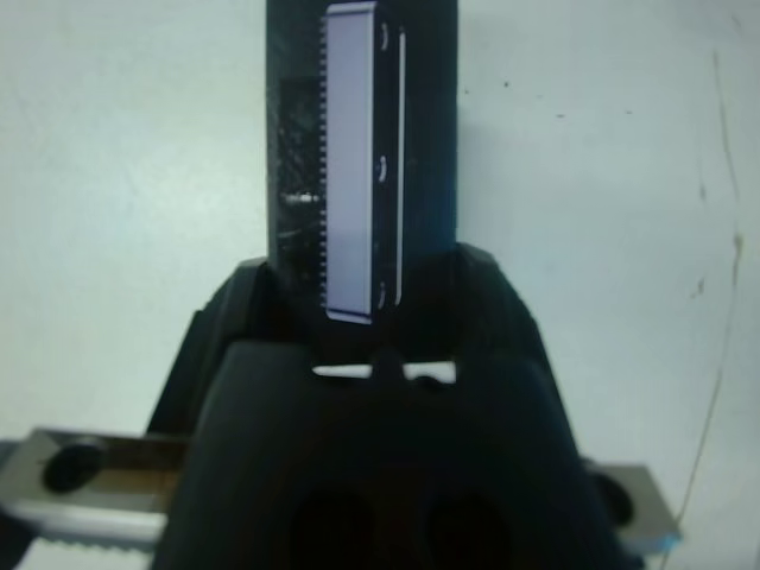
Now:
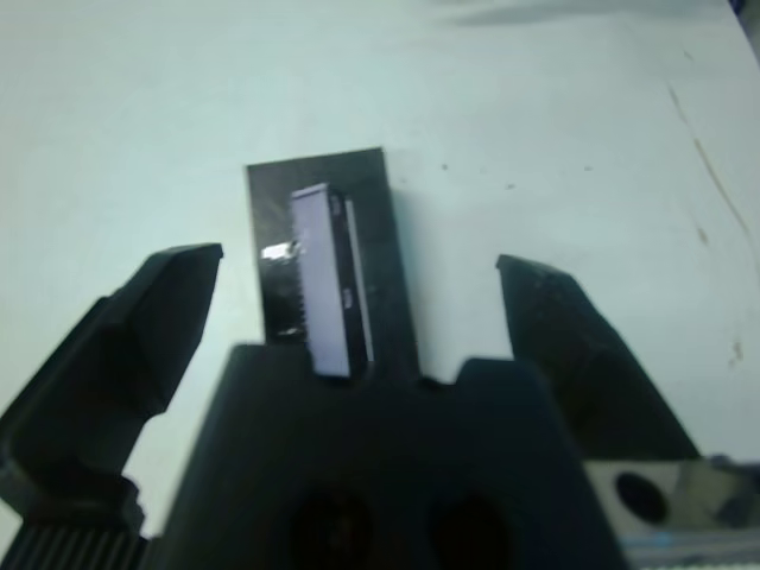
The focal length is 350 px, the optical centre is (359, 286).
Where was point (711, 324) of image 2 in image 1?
[686, 264]
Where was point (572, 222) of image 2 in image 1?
[605, 160]
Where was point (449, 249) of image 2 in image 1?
[495, 168]
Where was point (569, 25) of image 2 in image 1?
out of view
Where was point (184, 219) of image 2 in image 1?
[245, 95]
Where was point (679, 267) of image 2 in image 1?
[677, 214]
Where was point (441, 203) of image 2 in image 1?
[496, 122]
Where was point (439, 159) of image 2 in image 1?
[503, 76]
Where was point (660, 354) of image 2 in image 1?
[641, 281]
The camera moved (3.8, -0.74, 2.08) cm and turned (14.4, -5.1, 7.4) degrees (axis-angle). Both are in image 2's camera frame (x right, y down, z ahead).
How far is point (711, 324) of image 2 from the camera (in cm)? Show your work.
Match in image 1: (686, 264)
Lens distortion: too large to triangulate
Estimated depth: about 14.3 cm
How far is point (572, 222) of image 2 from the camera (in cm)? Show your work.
Match in image 1: (605, 160)
Lens distortion: small
Corrected for the turn = (605, 160) rotated by (-14.4, 5.1, -7.4) degrees = (622, 216)
Shift in x = 622 - 572 = 50 px
Pixels from centre = 622 - 359 = 263 px
Depth = (focal length * move right - pixels from centre * move ahead) / shift = (350 * 3.8 - 263 * 2.08) / 50 = (1330 - 547.04) / 50 = 782.96 / 50 = 15.7 cm
